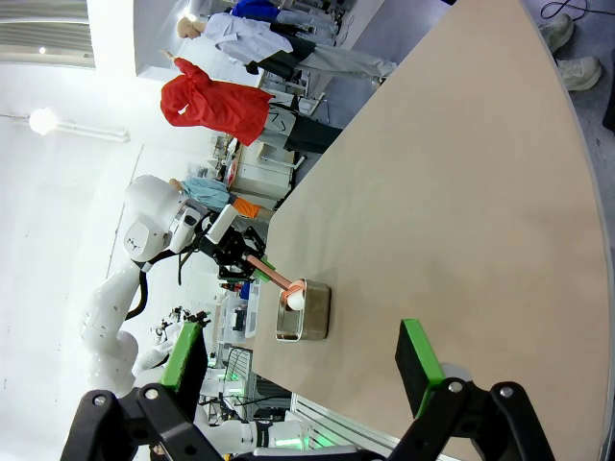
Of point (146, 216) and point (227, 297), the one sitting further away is point (227, 297).
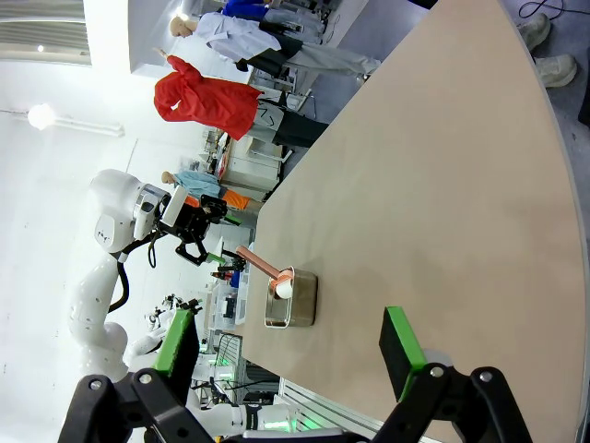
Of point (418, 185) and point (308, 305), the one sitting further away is point (308, 305).
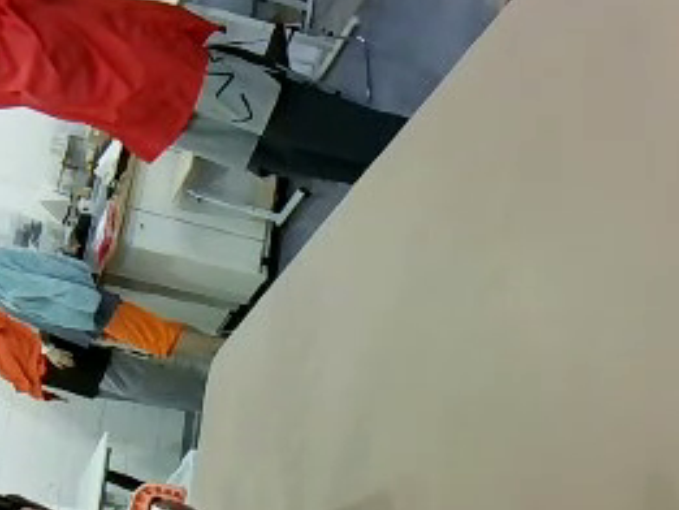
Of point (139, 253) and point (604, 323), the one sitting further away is point (139, 253).
